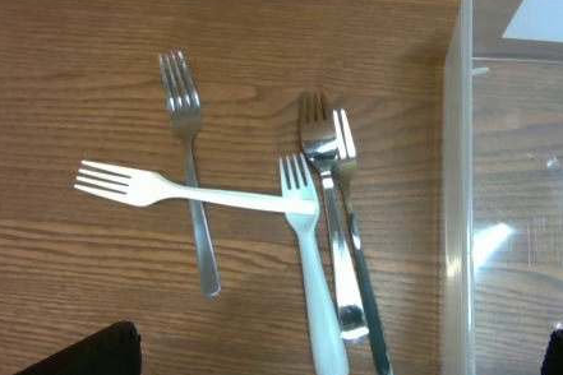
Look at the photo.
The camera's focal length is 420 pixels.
To crop the white plastic fork located at [132, 186] out of this picture while leaving the metal fork located at [319, 139] in, which edge, right or left, should the crop come from?
left
Which way, right or left, should the view swing so the shot moves off the white plastic fork located at [132, 186] and onto the metal fork located at [319, 139]?
right
